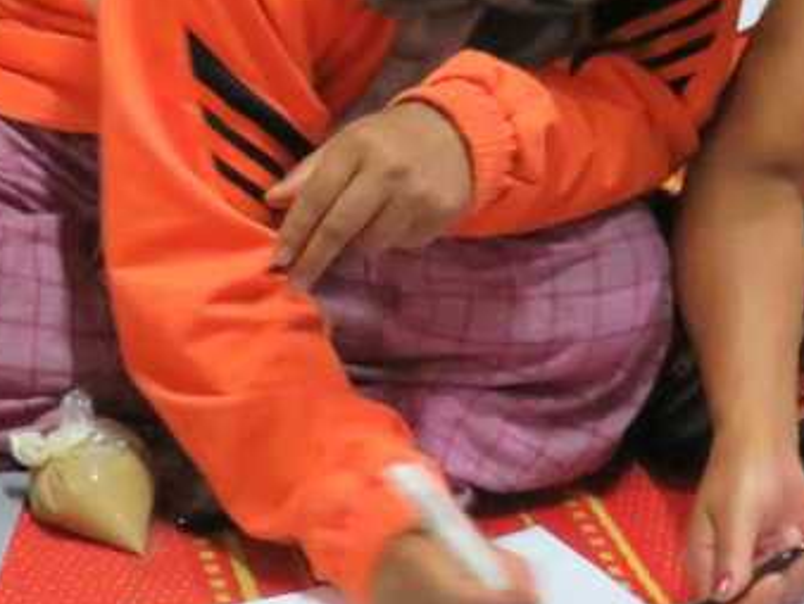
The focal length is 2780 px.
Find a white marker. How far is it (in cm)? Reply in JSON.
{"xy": [448, 524], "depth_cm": 168.2}
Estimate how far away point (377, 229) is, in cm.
177.6
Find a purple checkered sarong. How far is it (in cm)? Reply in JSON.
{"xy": [13, 312], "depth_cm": 194.6}
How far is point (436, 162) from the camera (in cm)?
176.7
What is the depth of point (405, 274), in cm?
194.9
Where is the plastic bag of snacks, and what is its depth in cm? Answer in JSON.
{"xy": [89, 476], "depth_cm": 189.6}
